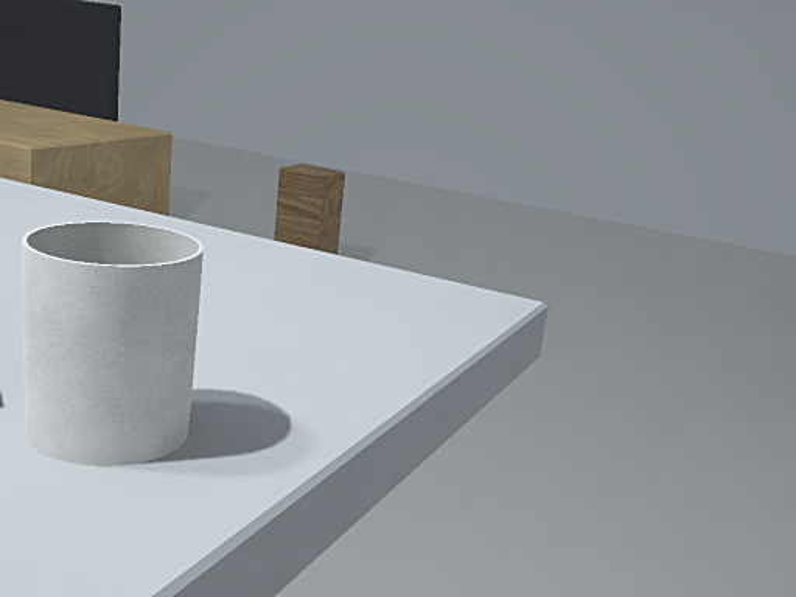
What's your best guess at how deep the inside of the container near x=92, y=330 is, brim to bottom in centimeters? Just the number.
5.4
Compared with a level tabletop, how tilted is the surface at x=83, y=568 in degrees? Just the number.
0
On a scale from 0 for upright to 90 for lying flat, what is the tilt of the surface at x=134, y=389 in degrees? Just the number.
2
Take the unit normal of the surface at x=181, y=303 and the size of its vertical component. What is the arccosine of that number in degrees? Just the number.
89
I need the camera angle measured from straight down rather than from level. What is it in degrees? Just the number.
73
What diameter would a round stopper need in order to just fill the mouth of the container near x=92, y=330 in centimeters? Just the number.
4.6
